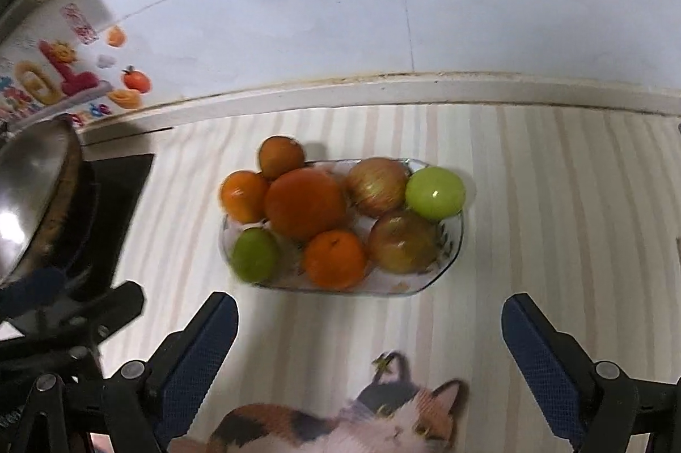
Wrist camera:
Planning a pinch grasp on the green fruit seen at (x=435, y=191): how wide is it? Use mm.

I'd estimate 59 millimeters.

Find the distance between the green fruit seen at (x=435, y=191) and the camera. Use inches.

13.1 inches, roughly.

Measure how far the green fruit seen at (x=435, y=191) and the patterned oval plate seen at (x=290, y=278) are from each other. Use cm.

17.8 centimeters

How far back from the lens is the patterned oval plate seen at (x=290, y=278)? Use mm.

Roughly 365 millimeters from the viewpoint.

